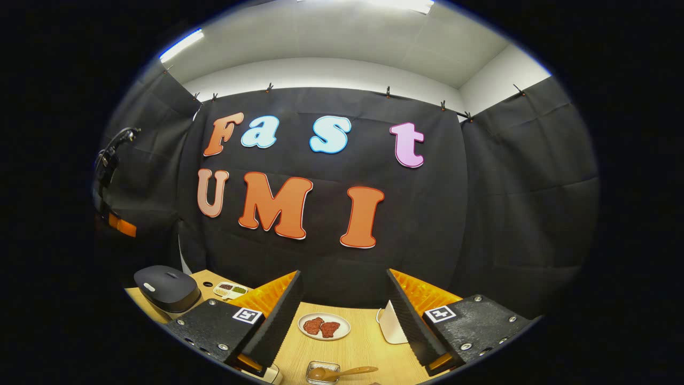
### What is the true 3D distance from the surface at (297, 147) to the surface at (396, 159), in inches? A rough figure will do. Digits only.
19

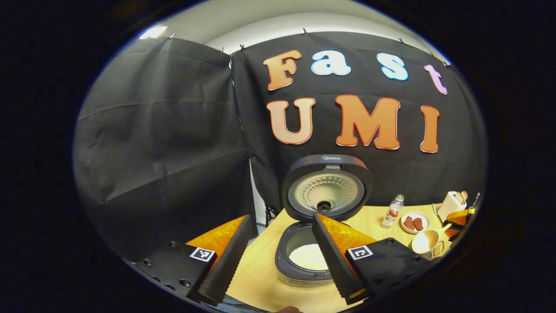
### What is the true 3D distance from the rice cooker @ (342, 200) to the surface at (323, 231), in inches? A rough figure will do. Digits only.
11

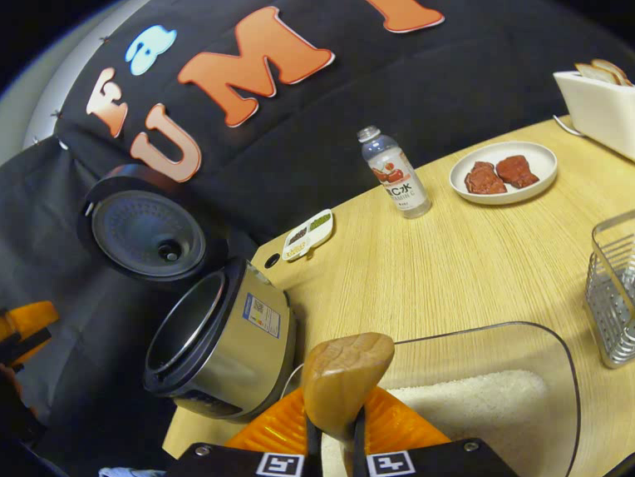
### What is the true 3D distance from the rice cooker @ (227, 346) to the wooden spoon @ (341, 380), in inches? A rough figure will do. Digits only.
8

